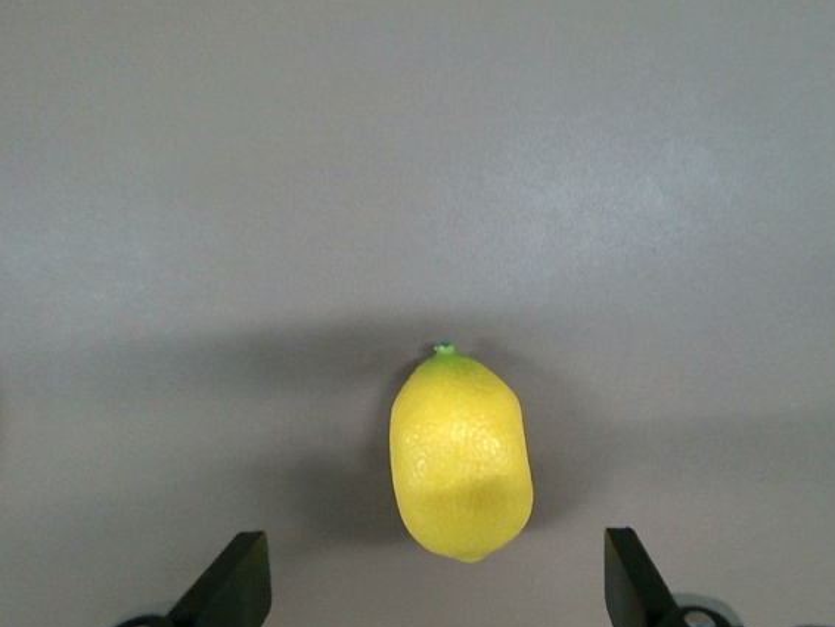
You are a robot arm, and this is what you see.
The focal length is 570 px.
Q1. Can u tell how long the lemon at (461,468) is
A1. Roughly 0.09 metres at its longest.

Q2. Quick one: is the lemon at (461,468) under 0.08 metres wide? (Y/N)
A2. Y.

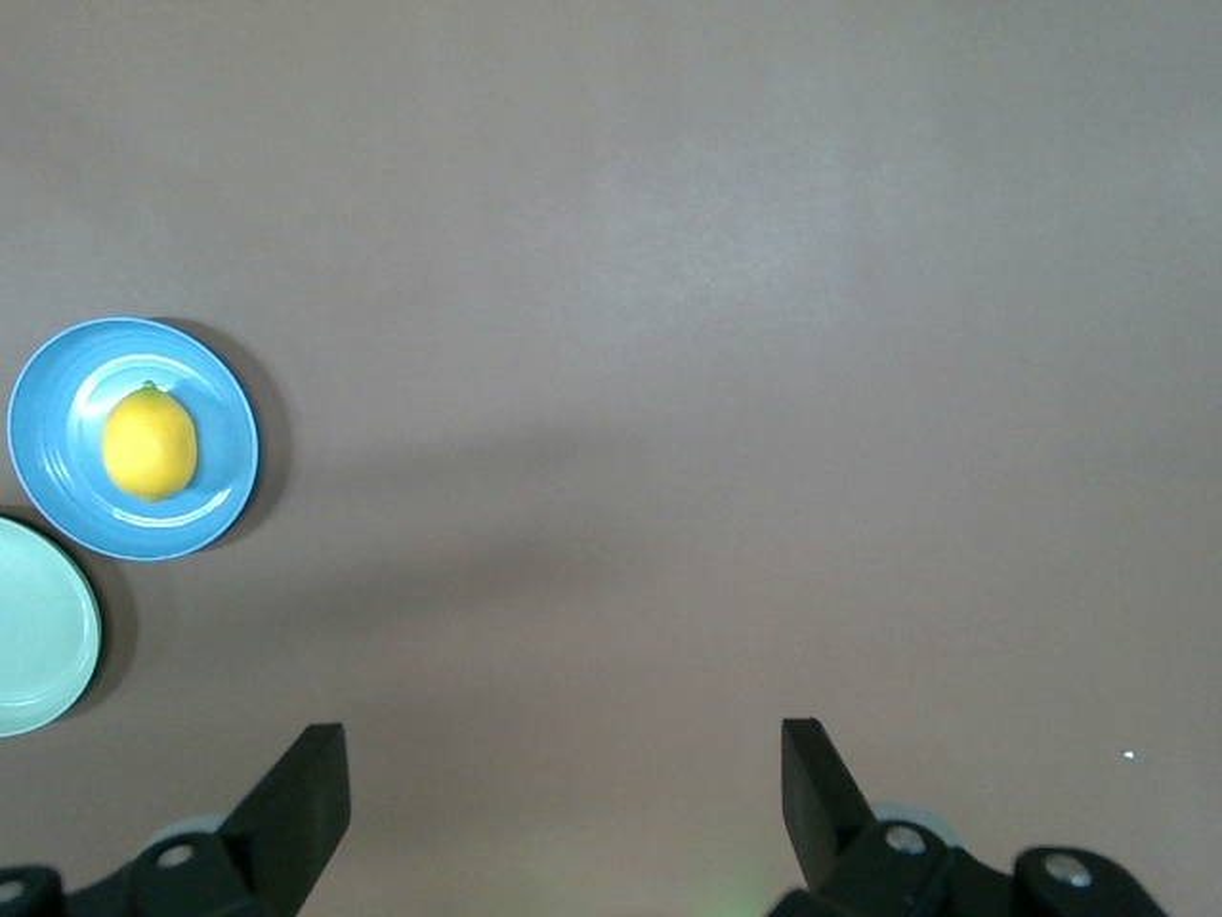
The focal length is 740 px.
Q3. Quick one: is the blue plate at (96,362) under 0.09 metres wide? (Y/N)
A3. N.

